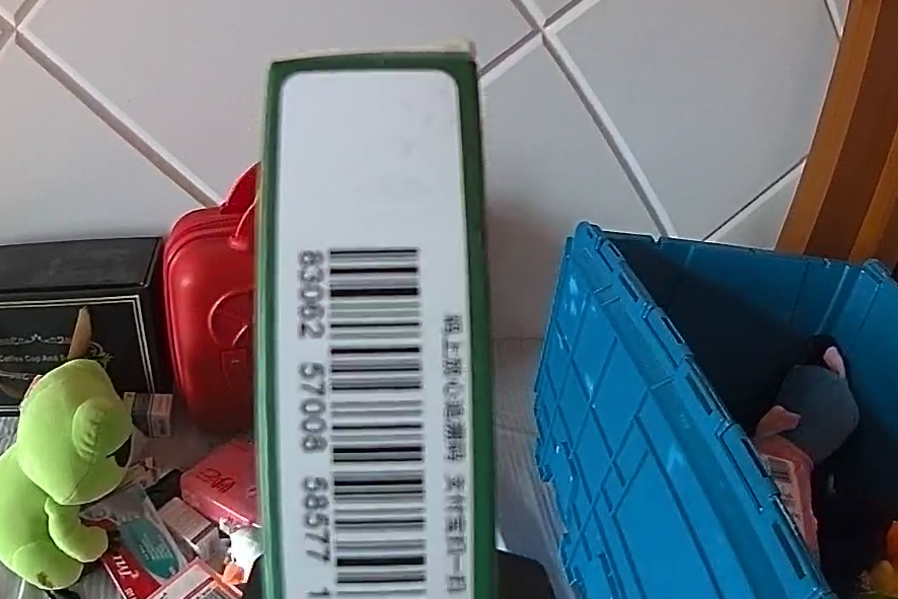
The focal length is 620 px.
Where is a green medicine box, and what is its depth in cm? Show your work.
Pixel: (375, 369)
Edge pixels: (261, 517), (490, 511)
Size in the image = √((490 − 261)² + (517 − 511)²) = 229 px
Real size ≈ 2.5 cm
Depth = focal length × real size ÷ size in the image = 620 × 2.5 ÷ 229 = 6.8 cm
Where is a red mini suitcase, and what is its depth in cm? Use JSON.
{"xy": [218, 318], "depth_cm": 58.3}
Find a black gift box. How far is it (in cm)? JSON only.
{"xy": [46, 323], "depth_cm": 60.6}
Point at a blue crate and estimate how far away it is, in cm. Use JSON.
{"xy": [659, 470], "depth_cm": 36.2}
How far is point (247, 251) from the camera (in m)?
0.574
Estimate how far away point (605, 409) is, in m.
0.448
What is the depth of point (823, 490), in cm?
54.3
